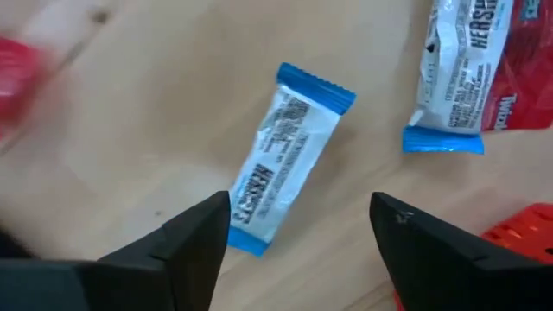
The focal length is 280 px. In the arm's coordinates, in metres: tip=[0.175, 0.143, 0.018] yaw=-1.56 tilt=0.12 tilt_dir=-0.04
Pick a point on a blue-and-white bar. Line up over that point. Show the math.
Blue-and-white bar: at (281, 157)
Going straight down, the gripper lands at: (301, 195)
Error right in the image ≈ -0.009 m
Error up in the image ≈ 0.017 m
Image right, in the arm's axes = (cos(yaw), sin(yaw)) = (cos(-1.56), sin(-1.56)) = (0.011, -1.000)
Image up, in the arm's axes = (-sin(yaw), cos(yaw)) = (1.000, 0.011)
Move = error right * image right + error up * image up = -0.009 * (0.011, -1.000) + 0.017 * (1.000, 0.011) = (0.017, 0.009) m
Target = tip + move = (0.175, 0.143) + (0.017, 0.009) = (0.192, 0.152) m
Distance to move = sqrt(0.017^2 + 0.009^2) = 0.019 m
Lined up before moving (within 0.02 m)? 0.019 < 0.02, so yes
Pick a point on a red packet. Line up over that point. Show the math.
Red packet: at (516, 78)
Going straight down, the gripper lands at: (301, 195)
Error right in the image ≈ 0.098 m
Error up in the image ≈ 0.050 m
Image right, in the arm's axes = (cos(yaw), sin(yaw)) = (cos(-1.56), sin(-1.56)) = (0.011, -1.000)
Image up, in the arm's axes = (-sin(yaw), cos(yaw)) = (1.000, 0.011)
Move = error right * image right + error up * image up = 0.098 * (0.011, -1.000) + 0.050 * (1.000, 0.011) = (0.051, -0.097) m
Target = tip + move = (0.175, 0.143) + (0.051, -0.097) = (0.226, 0.046) m
Distance to move = sqrt(0.051^2 + (-0.097)^2) = 0.110 m
Lined up before moving (within 0.02 m)? 0.110 >= 0.02, so no
